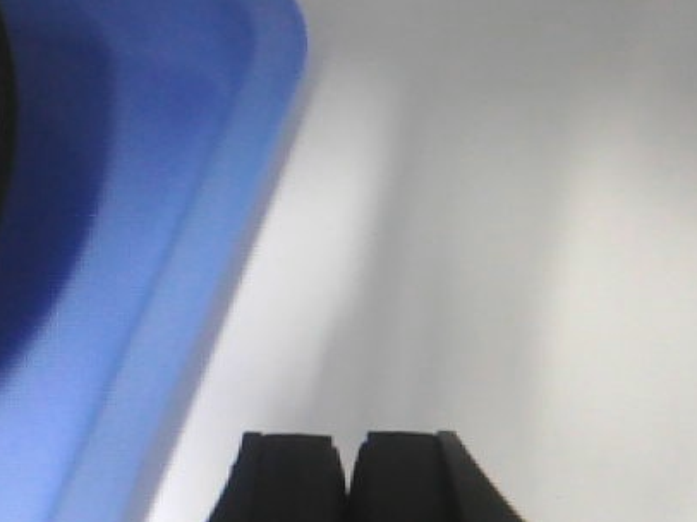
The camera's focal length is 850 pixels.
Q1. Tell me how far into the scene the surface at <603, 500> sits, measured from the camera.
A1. 216 millimetres

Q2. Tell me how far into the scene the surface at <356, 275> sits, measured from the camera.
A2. 240 millimetres

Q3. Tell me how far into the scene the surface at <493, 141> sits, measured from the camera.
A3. 259 millimetres

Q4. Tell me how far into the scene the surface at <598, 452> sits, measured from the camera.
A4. 221 millimetres

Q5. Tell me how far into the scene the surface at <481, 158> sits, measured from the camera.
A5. 256 millimetres

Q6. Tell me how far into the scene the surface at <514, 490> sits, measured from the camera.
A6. 216 millimetres

